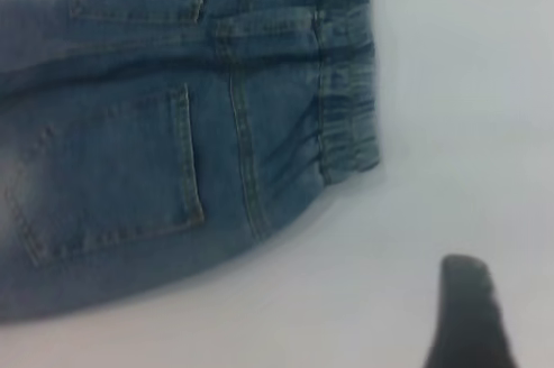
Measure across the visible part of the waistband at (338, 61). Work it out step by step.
True span ≈ 3.9 cm
Edge pixels: (320, 62), (373, 60)
Apparent span = sqrt((373 - 320)^2 + (62 - 60)^2) = 53 px
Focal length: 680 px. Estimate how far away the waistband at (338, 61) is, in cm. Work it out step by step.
Distance from the camera = focal length * true span / apparent span = 680 * 3.9 / 53 = 50.0 cm
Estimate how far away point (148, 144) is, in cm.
49.0
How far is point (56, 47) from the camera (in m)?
0.532
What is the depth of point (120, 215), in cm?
46.3
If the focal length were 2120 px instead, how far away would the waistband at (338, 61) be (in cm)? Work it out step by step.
Distance from the camera = focal length * true span / apparent span = 2120 * 3.9 / 53 = 156.0 cm
